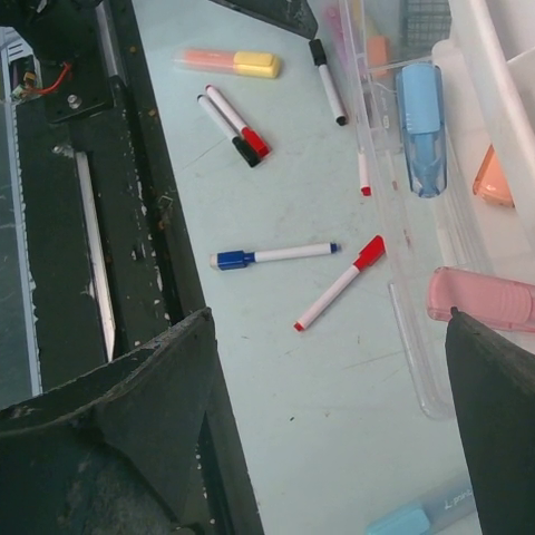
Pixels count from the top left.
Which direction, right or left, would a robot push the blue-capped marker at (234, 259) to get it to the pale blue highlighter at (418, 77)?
Right.
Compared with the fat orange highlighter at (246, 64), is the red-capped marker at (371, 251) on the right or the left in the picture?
Right.
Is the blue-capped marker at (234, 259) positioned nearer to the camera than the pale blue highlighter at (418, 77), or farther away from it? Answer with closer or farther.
Farther.
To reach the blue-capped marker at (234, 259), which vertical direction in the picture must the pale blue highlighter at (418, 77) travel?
Down.
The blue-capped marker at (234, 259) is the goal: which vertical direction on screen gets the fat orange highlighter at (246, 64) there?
Down.
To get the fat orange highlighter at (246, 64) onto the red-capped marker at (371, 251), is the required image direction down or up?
Down.
